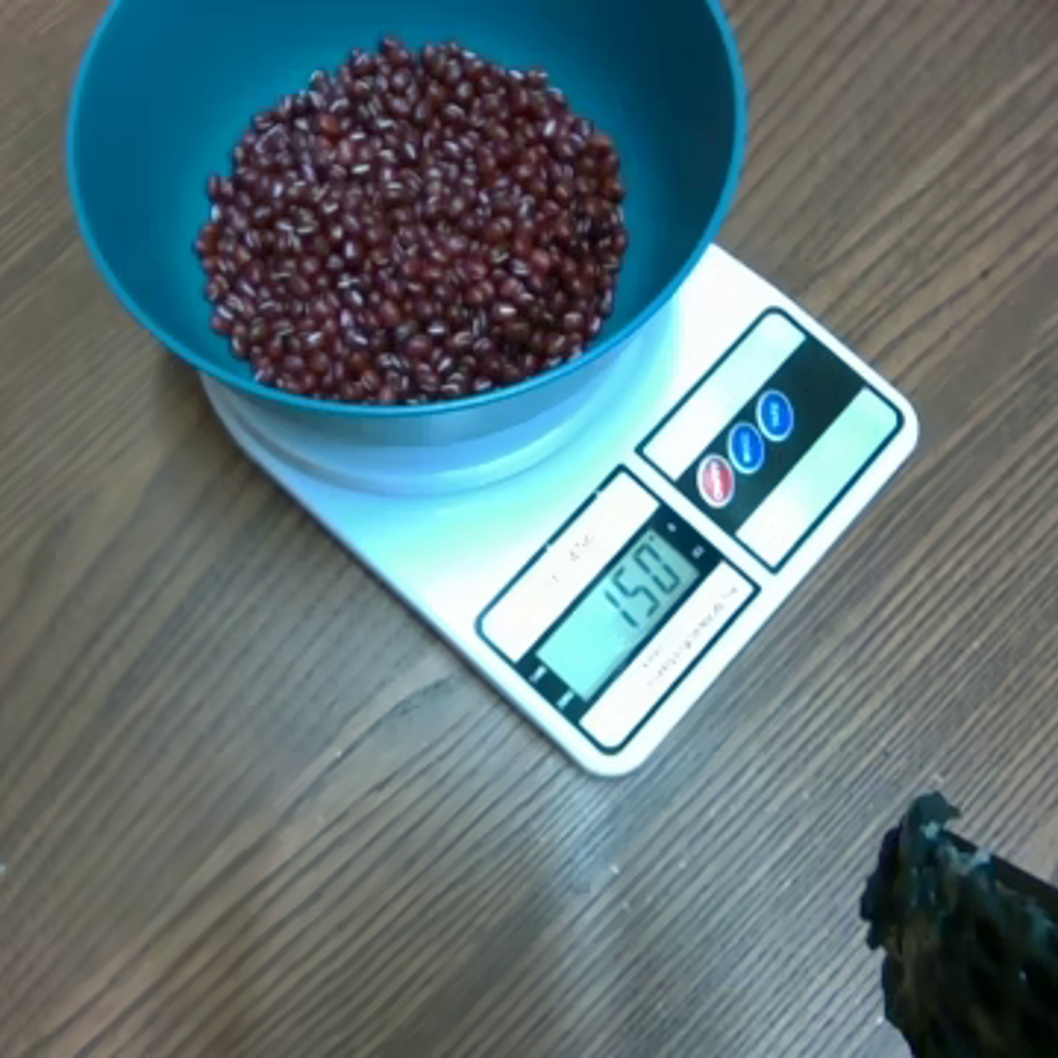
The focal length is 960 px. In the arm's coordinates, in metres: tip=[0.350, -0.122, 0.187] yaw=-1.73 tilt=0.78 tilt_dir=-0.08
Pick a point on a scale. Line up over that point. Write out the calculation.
Scale: pixel (783, 442)
Going straight down, the gripper lands at: (479, 855)
Error right in the picture ≈ 0.093 m
Error up in the picture ≈ 0.119 m
Picture right, in the arm's axes = (cos(yaw), sin(yaw)) = (cos(-1.73), sin(-1.73)) = (-0.159, -0.987)
Picture up, in the arm's axes = (-sin(yaw), cos(yaw)) = (0.987, -0.159)
Move = error right × picture right + error up × picture up = 0.093 × (-0.159, -0.987) + 0.119 × (0.987, -0.159) = (0.103, -0.111) m
New position = tip + move = (0.350, -0.122) + (0.103, -0.111) = (0.453, -0.233) m
Length of the move = √(0.103² + (-0.111)²) = 0.151 m
Lined up already (within 0.02 m)? 0.151 ≥ 0.02, so no
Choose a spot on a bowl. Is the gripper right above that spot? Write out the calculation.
Bowl: pixel (127, 177)
Going straight down, the gripper lands at: (479, 855)
Error right in the picture ≈ -0.093 m
Error up in the picture ≈ 0.174 m
Picture right, in the arm's axes = (cos(yaw), sin(yaw)) = (cos(-1.73), sin(-1.73)) = (-0.159, -0.987)
Picture up, in the arm's axes = (-sin(yaw), cos(yaw)) = (0.987, -0.159)
Move = error right × picture right + error up × picture up = -0.093 × (-0.159, -0.987) + 0.174 × (0.987, -0.159) = (0.187, 0.064) m
New position = tip + move = (0.350, -0.122) + (0.187, 0.064) = (0.537, -0.058) m
Length of the move = √(0.187² + 0.064²) = 0.198 m
Lined up (within 0.02 m)? 0.198 ≥ 0.02, so no
